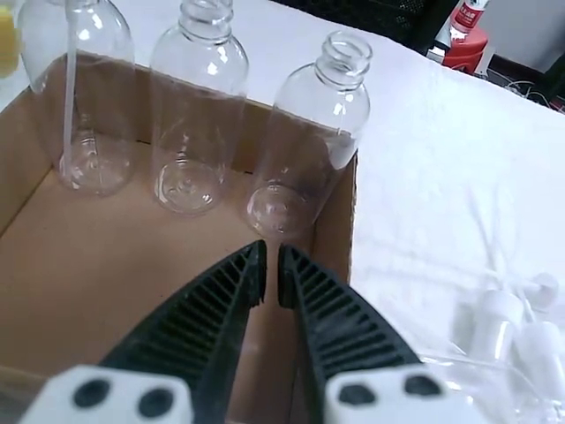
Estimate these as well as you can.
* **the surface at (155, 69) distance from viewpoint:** 17.0 cm
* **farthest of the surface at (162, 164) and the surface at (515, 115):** the surface at (515, 115)
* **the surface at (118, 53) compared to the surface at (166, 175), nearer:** the surface at (118, 53)
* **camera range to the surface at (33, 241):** 19.7 cm
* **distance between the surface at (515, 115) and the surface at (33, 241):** 45.5 cm
